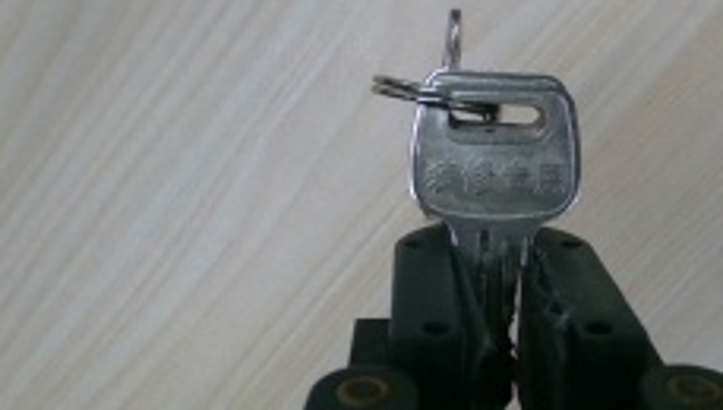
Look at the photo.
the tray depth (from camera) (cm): tray not visible
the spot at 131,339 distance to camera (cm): 24
